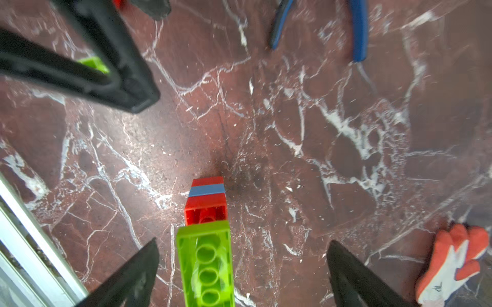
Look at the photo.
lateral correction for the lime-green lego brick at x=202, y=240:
Left
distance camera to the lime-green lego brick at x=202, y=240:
11 cm
